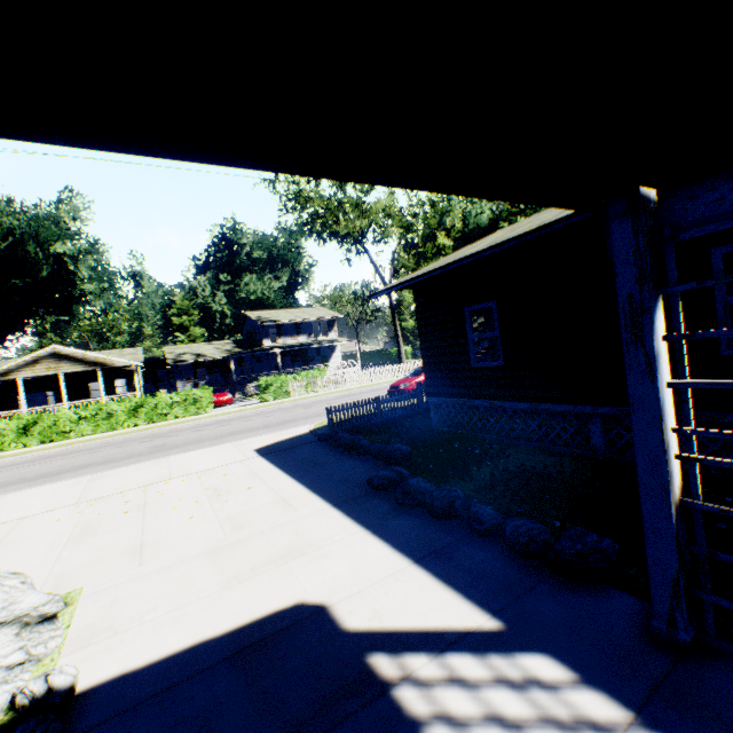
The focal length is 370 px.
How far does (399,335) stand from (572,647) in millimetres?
32657

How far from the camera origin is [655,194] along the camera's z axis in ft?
9.80

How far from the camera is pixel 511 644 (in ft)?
10.7

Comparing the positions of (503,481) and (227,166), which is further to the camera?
(503,481)

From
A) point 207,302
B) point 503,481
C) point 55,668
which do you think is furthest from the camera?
point 207,302

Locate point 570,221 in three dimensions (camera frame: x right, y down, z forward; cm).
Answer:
(330, -234, 592)

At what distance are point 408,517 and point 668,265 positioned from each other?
4.80m

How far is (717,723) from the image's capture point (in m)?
2.42

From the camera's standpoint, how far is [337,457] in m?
10.1

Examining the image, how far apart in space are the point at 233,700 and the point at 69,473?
13274mm

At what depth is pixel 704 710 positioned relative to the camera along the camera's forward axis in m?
2.51

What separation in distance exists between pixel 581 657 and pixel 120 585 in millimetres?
5651

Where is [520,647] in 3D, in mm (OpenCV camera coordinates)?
(1351, 2466, 3215)

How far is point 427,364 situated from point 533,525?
7106 mm

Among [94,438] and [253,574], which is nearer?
[253,574]

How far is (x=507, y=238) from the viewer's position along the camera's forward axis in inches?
269

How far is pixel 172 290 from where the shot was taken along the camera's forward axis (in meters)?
59.6

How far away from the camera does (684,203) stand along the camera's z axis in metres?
2.87

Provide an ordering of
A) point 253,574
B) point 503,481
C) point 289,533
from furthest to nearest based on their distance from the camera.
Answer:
1. point 503,481
2. point 289,533
3. point 253,574

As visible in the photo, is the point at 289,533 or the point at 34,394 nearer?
the point at 289,533

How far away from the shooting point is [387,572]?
15.0 ft

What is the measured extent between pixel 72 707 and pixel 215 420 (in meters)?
19.3

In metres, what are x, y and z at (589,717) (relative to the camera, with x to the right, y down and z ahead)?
(1.56, 2.46, 2.57)
